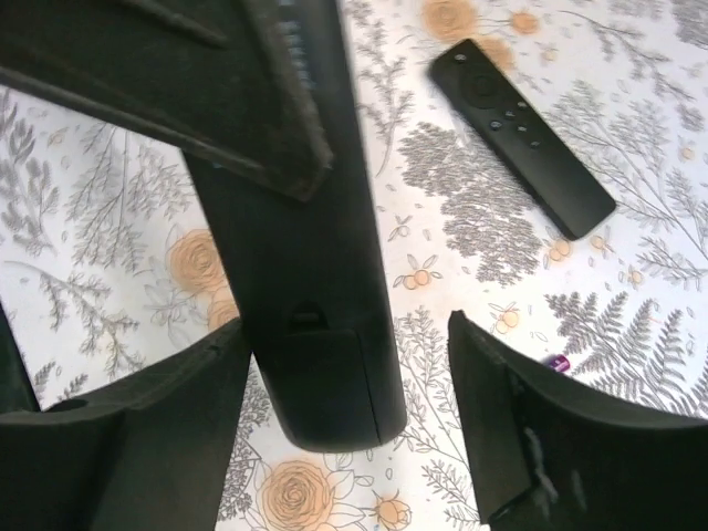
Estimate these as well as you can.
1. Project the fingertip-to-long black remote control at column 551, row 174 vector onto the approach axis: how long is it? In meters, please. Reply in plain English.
Around 0.141 m to go.
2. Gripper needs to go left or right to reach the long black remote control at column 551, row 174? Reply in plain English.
It's right for the long black remote control at column 551, row 174.
